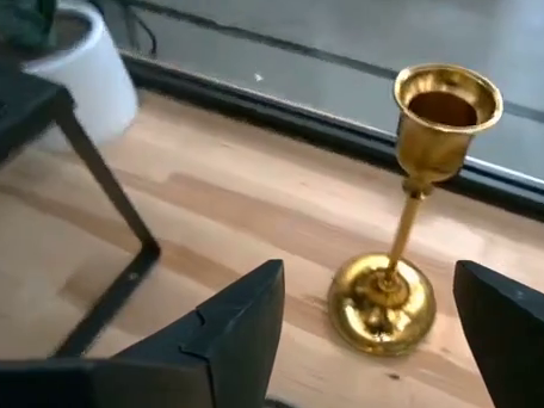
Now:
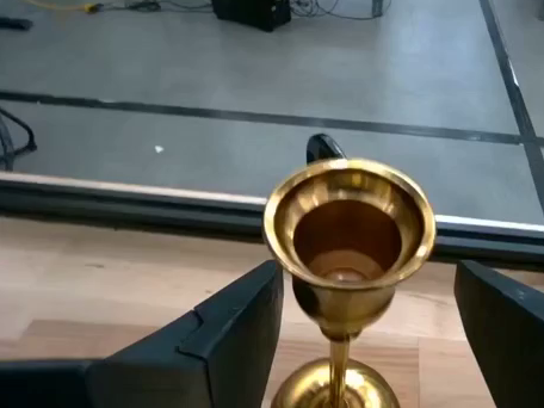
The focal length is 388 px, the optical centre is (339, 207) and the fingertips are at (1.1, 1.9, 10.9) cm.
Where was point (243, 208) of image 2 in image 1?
[342, 124]
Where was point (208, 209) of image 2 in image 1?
[313, 120]
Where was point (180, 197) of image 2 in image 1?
[293, 106]
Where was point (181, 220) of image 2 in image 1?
[292, 123]
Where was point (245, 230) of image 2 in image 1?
[338, 143]
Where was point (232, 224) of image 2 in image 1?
[329, 135]
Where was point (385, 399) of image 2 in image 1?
[426, 291]
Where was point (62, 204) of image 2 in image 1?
[204, 93]
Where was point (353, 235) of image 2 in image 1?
[444, 117]
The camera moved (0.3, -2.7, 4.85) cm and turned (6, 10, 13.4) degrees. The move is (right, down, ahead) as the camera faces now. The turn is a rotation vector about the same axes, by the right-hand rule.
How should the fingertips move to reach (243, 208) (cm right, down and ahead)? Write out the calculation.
In image 1: (342, 124)
Lens distortion: small
Without the rotation = (342, 124) rotated by (-6, -10, -13.4) degrees = (260, 174)
Parallax in y = 174 - 208 = -34 px
Pixels from centre = 174 - 207 = -33 px
Depth = (focal length * move down - pixels from centre * move ahead) / parallax = (388 * (-2.7) - (-33) * 4.85) / (-34) = (-1047.6 - (-160.05)) / (-34) = -887.55 / (-34) = 26.1 cm
Right of the camera = (x - centre x) * depth / focal length = (243 - 339) * 26.1 / 388 = -6.5 cm
Down from the camera = (y - centre y) * depth / focal length = (208 - 207) * 26.1 / 388 = 0.1 cm
From the fingertips = (right, down, depth) - fingertips = (-6.5, 0.1, 26.1) - (1.1, 1.9, 10.9) = (-7.6, -1.8, 15.2) cm
Between the fingers? no
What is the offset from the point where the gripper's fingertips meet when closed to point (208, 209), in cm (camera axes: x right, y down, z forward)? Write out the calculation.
In image 1: (313, 120)
Lens distortion: small
Without the rotation = (313, 120) rotated by (-6, -10, -13.4) degrees = (230, 176)
Parallax in y = 176 - 209 = -33 px
Pixels from centre = 176 - 207 = -31 px
Depth = (focal length * move down - pixels from centre * move ahead) / parallax = (388 * (-2.7) - (-31) * 4.85) / (-33) = (-1047.6 - (-150.35)) / (-33) = -897.25 / (-33) = 27.2 cm
Right of the camera = (x - centre x) * depth / focal length = (208 - 339) * 27.2 / 388 = -9.2 cm
Down from the camera = (y - centre y) * depth / focal length = (209 - 207) * 27.2 / 388 = 0.1 cm
From the fingertips = (right, down, depth) - fingertips = (-9.2, 0.1, 27.2) - (1.1, 1.9, 10.9) = (-10.3, -1.8, 16.3) cm
Between the fingers? no
